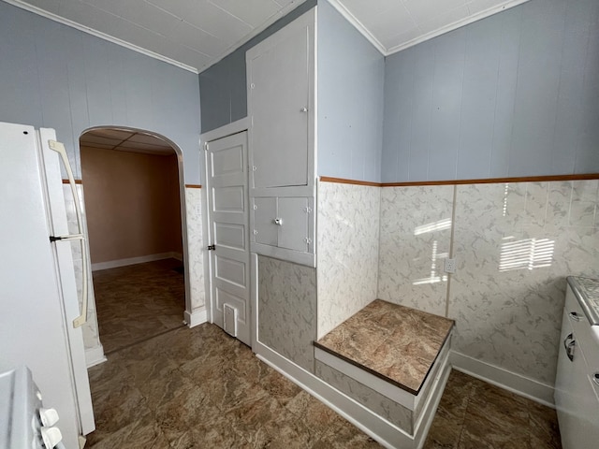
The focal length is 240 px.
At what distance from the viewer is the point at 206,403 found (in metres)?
1.71

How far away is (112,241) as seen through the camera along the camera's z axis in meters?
5.16

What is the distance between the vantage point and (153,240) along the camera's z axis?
18.9ft

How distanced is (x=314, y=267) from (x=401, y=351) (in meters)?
0.81

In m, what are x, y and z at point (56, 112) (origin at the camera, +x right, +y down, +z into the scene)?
(-1.86, -0.86, 1.86)

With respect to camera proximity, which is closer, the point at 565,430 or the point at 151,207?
the point at 565,430

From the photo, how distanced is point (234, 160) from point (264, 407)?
6.52 feet

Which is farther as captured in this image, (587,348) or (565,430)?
(565,430)

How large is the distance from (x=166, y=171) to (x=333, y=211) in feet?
17.8

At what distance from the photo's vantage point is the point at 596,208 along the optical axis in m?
1.47

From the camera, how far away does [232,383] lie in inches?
74.7

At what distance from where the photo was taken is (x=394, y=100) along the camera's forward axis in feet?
7.18

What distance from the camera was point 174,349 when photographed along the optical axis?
7.55 ft

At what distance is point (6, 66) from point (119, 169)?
3922 mm

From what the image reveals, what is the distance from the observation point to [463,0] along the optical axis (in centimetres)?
162

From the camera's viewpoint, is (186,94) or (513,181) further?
(186,94)

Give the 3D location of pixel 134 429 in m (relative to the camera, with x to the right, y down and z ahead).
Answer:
(-1.04, 1.29, 1.52)

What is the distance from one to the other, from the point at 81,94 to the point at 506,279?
141 inches

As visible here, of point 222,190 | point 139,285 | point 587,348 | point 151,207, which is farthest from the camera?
point 151,207

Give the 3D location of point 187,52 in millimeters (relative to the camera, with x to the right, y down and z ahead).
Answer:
(-1047, -1608, 2271)

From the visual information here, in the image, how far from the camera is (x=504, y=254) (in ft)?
5.79

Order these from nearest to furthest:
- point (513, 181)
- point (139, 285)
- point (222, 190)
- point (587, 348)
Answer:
point (587, 348), point (513, 181), point (222, 190), point (139, 285)

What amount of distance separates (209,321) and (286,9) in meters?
2.99
